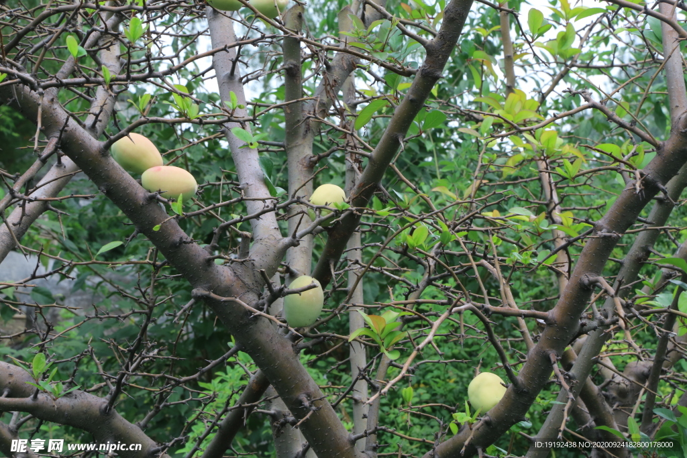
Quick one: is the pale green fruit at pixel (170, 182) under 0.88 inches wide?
no
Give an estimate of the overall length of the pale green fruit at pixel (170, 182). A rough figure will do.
4 inches
